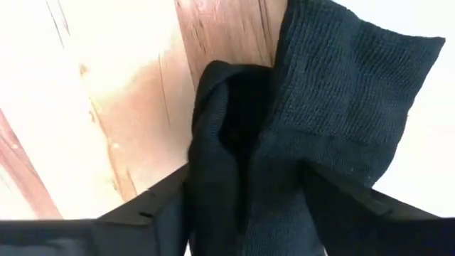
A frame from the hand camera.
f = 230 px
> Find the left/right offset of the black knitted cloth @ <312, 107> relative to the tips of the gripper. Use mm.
right by 23
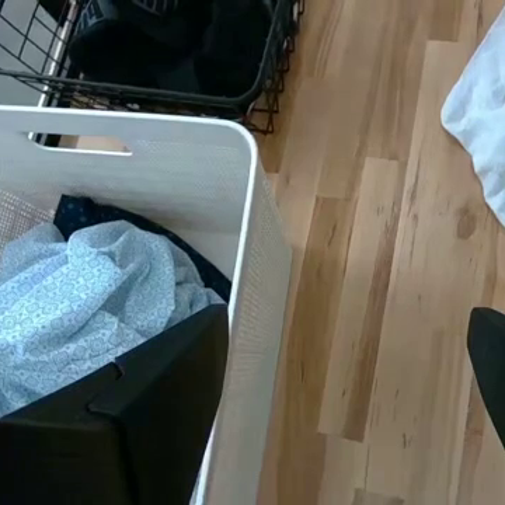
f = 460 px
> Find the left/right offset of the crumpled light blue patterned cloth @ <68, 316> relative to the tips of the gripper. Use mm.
left by 160
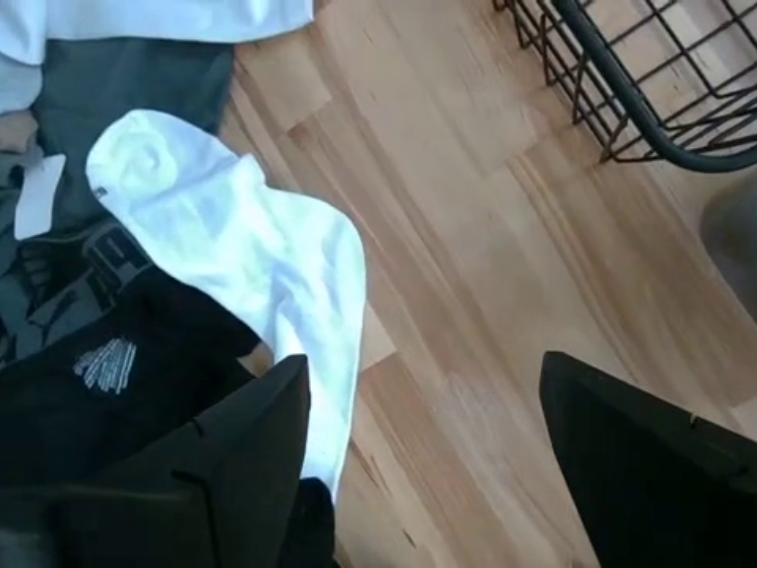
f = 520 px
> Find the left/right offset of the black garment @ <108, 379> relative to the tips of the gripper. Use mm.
left by 162
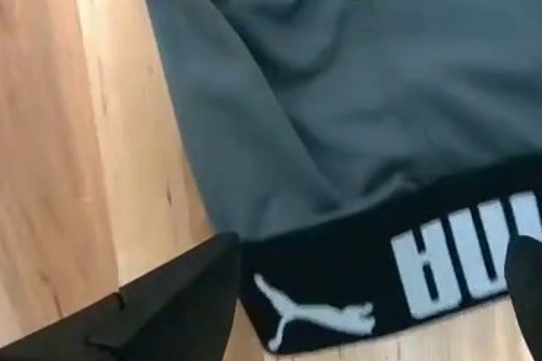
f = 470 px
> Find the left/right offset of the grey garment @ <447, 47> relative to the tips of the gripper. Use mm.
right by 25
